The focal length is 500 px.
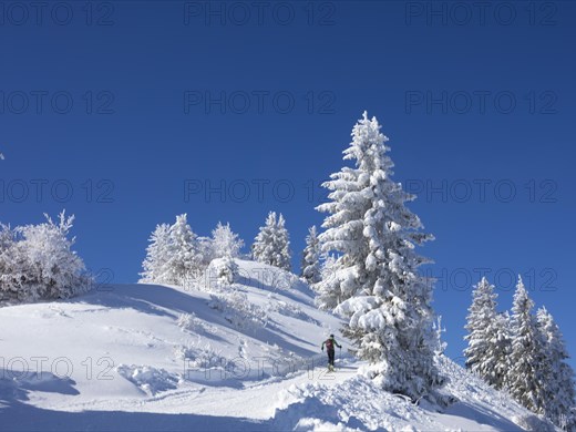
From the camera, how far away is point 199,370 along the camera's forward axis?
19.6 m

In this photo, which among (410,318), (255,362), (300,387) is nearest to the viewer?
(300,387)

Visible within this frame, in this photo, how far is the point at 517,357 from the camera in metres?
37.9

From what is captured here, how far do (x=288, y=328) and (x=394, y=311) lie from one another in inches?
530

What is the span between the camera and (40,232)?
938 inches

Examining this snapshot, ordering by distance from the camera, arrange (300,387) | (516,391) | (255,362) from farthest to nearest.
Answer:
(516,391)
(255,362)
(300,387)

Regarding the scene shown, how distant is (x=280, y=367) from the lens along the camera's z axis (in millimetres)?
23550

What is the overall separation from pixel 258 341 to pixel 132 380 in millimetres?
10301

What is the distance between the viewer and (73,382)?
1558 centimetres

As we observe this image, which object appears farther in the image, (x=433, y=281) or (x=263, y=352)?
(x=263, y=352)

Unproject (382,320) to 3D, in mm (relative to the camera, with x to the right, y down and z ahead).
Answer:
(3559, 3934, 18561)

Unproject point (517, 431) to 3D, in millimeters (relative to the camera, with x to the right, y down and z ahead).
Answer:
(9744, 9134, 20895)

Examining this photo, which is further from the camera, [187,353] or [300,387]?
[187,353]

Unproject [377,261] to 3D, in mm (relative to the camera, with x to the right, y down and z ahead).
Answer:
(3636, 1877, 20139)

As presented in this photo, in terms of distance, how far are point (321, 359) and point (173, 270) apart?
93.3ft

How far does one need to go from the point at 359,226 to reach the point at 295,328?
13310 mm

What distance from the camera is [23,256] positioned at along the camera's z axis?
2303 centimetres

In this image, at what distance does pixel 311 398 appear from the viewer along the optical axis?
14275 millimetres

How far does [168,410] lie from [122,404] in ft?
4.72

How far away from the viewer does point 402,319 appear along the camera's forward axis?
1874cm

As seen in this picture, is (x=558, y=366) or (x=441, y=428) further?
(x=558, y=366)

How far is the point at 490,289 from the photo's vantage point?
4580cm

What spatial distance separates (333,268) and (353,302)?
278 centimetres
